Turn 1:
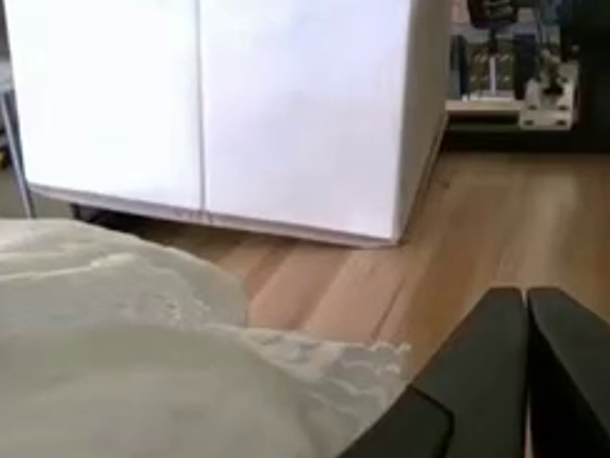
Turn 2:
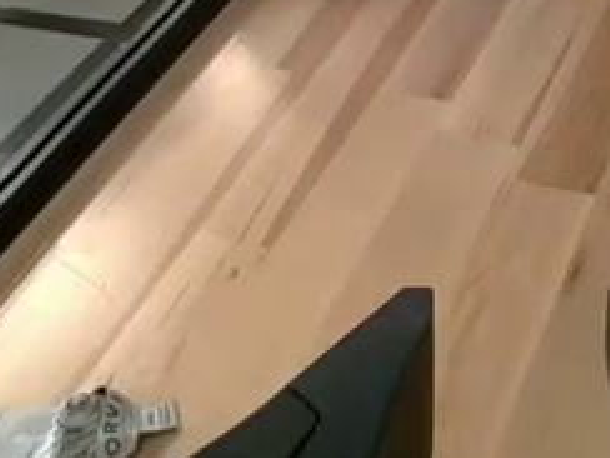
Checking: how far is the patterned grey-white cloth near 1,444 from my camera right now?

35.8cm

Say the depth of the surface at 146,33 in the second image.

51.4cm

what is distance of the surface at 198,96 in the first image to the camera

56.8cm

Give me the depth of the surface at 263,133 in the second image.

44.2cm

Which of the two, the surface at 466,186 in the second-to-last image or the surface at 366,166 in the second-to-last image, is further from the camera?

the surface at 466,186 in the second-to-last image

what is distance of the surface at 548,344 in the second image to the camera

30.7cm

